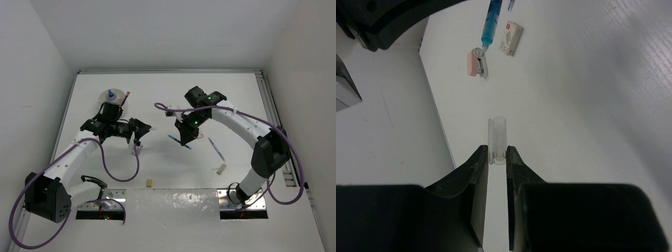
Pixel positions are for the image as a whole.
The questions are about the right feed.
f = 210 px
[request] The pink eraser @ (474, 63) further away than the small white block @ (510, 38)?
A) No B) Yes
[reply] B
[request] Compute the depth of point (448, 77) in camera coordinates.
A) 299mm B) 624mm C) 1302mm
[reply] B
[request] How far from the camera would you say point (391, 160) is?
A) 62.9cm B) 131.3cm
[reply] A
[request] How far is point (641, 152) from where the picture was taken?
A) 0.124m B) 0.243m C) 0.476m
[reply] B
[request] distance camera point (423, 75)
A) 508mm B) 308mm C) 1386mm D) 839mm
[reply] D
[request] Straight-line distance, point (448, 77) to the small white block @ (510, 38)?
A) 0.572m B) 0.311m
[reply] B
